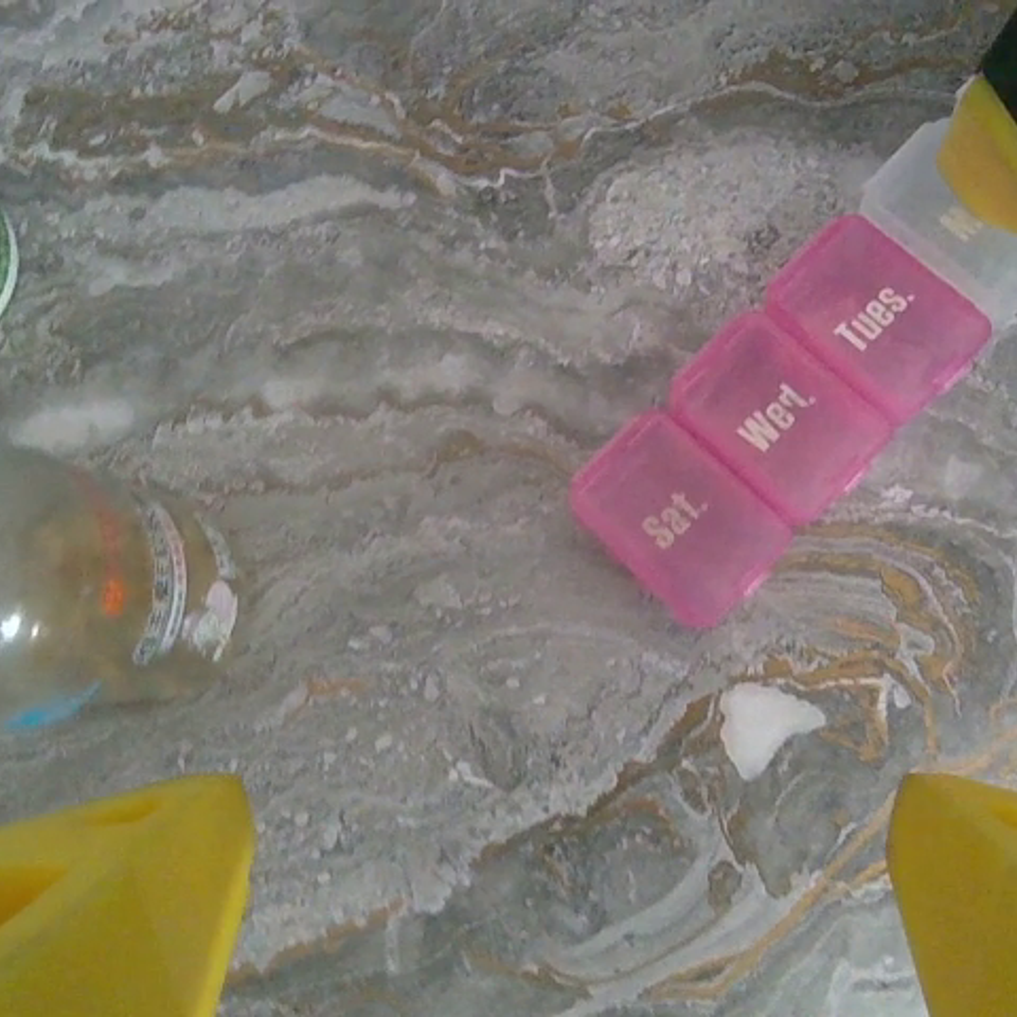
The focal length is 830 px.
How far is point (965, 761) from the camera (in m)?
0.170
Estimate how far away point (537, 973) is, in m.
0.172
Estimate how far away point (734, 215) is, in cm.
19.6
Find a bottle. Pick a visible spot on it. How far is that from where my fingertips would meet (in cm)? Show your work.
Where the fingertips would meet: pixel (568, 822), depth ≈ 9.3 cm
Bottle: pixel (41, 587), depth ≈ 12.7 cm
Forward = object depth - fingertip depth = 12.7 - 9.3 = 3.4 cm
Right of the fingertips ≈ -8.1 cm
Down from the fingertips ≈ -2.3 cm
Straight-line distance = √(forward² + right² + down²) = √(3.4² + (-8.1)² + (-2.3)²) = 9.1 cm
